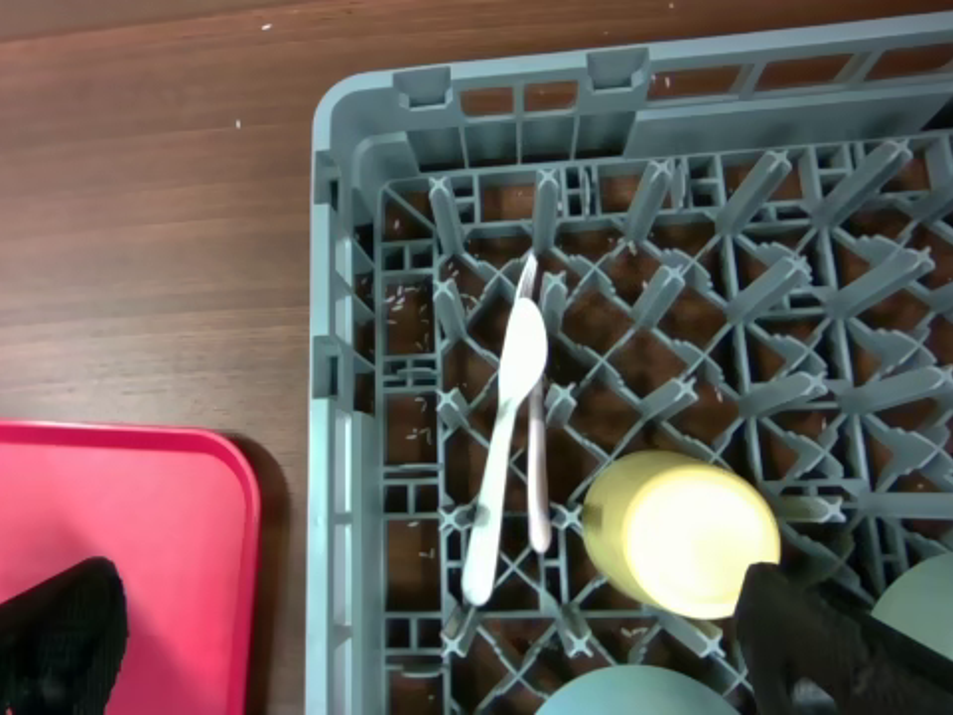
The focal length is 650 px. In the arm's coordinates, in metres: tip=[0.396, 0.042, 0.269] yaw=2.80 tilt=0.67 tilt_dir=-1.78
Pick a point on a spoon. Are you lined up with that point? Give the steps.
Spoon: at (523, 360)
Spot straight below the gripper: (482, 536)
Gap right in the picture ≈ 0.022 m
Gap up in the picture ≈ 0.086 m
Picture right, in the arm's axes = (cos(yaw), sin(yaw)) = (cos(2.80), sin(2.80)) = (-0.942, 0.335)
Picture up, in the arm's axes = (-sin(yaw), cos(yaw)) = (-0.335, -0.942)
Move = gap right × picture right + gap up × picture up = 0.022 × (-0.942, 0.335) + 0.086 × (-0.335, -0.942) = (-0.050, -0.074) m
Goal = tip + move = (0.396, 0.042) + (-0.050, -0.074) = (0.346, -0.032) m
Length of the move = √((-0.050)² + (-0.074)²) = 0.089 m
Lined up (within 0.02 m)? 0.089 ≥ 0.02, so no
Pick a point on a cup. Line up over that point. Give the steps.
Cup: at (678, 517)
Spot straight below the gripper: (482, 536)
Gap right in the picture ≈ 0.076 m
Gap up in the picture ≈ 0.010 m
Picture right, in the arm's axes = (cos(yaw), sin(yaw)) = (cos(2.80), sin(2.80)) = (-0.942, 0.335)
Picture up, in the arm's axes = (-sin(yaw), cos(yaw)) = (-0.335, -0.942)
Move = gap right × picture right + gap up × picture up = 0.076 × (-0.942, 0.335) + 0.010 × (-0.335, -0.942) = (-0.075, 0.016) m
Goal = tip + move = (0.396, 0.042) + (-0.075, 0.016) = (0.321, 0.058) m
Length of the move = √((-0.075)² + 0.016²) = 0.077 m
Lined up before the move (within 0.02 m)? 0.077 ≥ 0.02, so no
